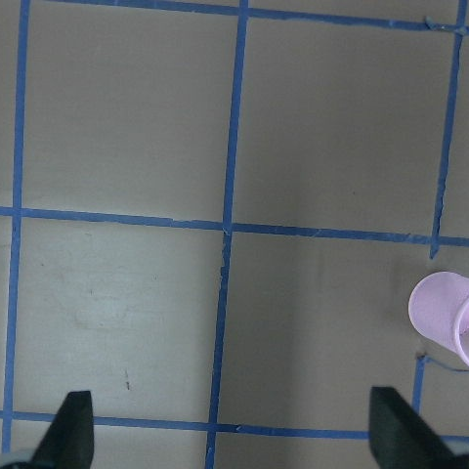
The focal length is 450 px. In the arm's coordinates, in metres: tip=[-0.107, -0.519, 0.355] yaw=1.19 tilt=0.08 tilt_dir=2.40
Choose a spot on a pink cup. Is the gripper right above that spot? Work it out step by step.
Pink cup: at (456, 310)
Where the gripper would land: (197, 275)
Gap right in the picture ~ 0.244 m
Gap up in the picture ~ -0.028 m
Picture right, in the arm's axes = (cos(yaw), sin(yaw)) = (cos(1.19), sin(1.19)) = (0.372, 0.928)
Picture up, in the arm's axes = (-sin(yaw), cos(yaw)) = (-0.928, 0.372)
Move = gap right * picture right + gap up * picture up = 0.244 * (0.372, 0.928) + (-0.028) * (-0.928, 0.372) = (0.117, 0.216) m
Target = tip + move = (-0.107, -0.519) + (0.117, 0.216) = (0.010, -0.303) m
Length of the move = sqrt(0.117**2 + 0.216**2) = 0.246 m
Lined up (within 0.02 m)? 0.246 >= 0.02, so no
